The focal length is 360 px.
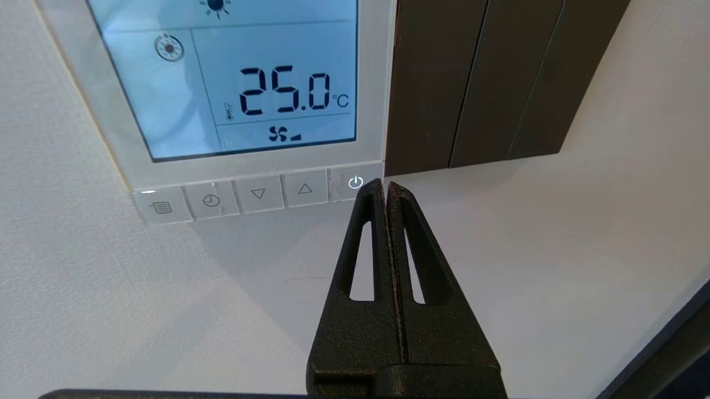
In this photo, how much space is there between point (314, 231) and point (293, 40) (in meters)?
0.085

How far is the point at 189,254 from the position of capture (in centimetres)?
15.1

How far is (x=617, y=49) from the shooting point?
0.134m

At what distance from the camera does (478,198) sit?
0.552 feet

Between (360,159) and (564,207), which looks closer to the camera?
(360,159)

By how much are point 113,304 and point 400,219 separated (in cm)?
13.9

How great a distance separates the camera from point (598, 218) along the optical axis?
20.4cm

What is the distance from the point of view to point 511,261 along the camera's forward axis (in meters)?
0.209

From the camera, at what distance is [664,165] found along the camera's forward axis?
0.622ft

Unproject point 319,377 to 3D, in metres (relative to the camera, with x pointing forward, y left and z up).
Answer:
(0.067, 0.007, -0.032)

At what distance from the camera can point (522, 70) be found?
0.121 meters

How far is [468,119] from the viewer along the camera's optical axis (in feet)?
0.425

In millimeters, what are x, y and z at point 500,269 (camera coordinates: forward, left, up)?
(211, -85, -38)

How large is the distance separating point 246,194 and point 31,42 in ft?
0.224

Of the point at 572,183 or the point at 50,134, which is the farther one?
the point at 572,183

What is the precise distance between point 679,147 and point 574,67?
10.8 centimetres

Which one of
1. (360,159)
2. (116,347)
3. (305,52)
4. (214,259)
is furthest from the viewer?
(116,347)

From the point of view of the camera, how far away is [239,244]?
0.154 meters

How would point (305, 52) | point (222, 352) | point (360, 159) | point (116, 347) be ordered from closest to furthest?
1. point (305, 52)
2. point (360, 159)
3. point (116, 347)
4. point (222, 352)

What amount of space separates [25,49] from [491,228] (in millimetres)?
190

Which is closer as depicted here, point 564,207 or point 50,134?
point 50,134

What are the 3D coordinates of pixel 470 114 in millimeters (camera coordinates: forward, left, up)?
(128, -41, 32)

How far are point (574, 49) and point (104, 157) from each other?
16.1cm
